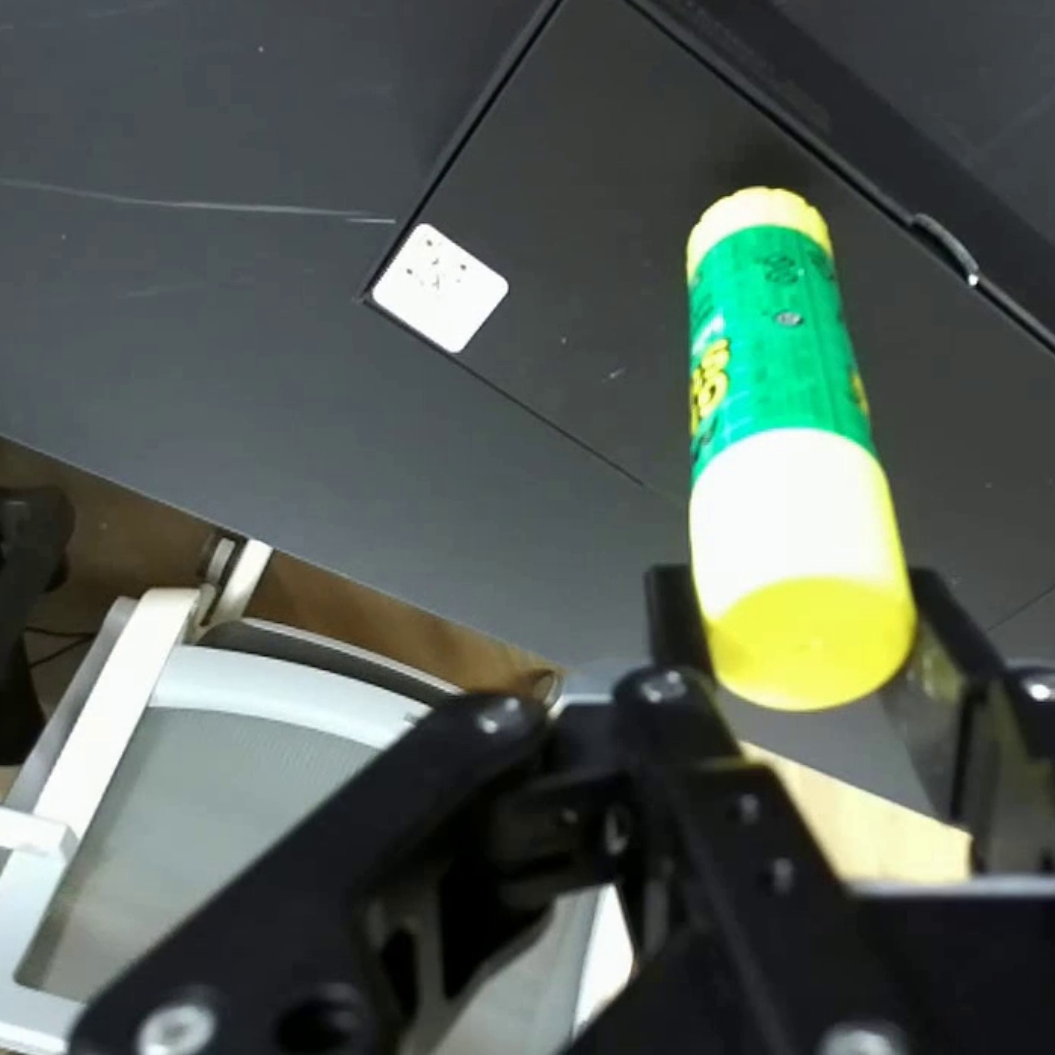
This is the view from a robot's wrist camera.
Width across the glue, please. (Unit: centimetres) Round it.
3 centimeters.
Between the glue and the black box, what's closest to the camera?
The glue.
